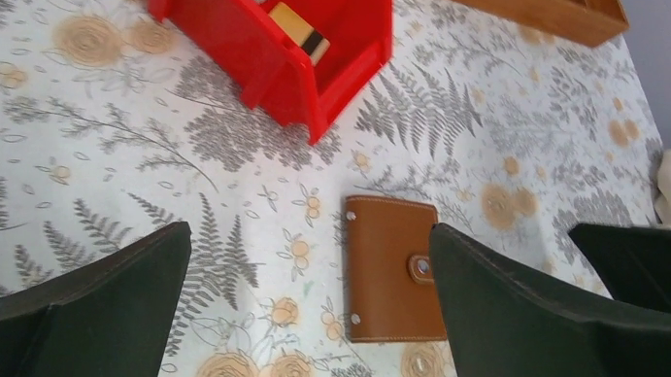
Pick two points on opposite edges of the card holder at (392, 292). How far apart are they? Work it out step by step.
Actual size: about 10.2 cm
Opposite edges: (393, 199), (397, 341)
Size in the image = sqrt((397 - 393)^2 + (341 - 199)^2) = 142 px
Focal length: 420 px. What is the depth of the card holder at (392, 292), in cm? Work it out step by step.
Distance from the camera = focal length * actual size / size in the image = 420 * 10.2 / 142 = 30.2 cm
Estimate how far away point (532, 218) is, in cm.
41.4
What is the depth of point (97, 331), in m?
0.087
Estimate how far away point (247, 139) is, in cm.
30.2
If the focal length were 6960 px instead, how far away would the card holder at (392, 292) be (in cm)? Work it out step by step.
Distance from the camera = focal length * actual size / size in the image = 6960 * 10.2 / 142 = 499.9 cm
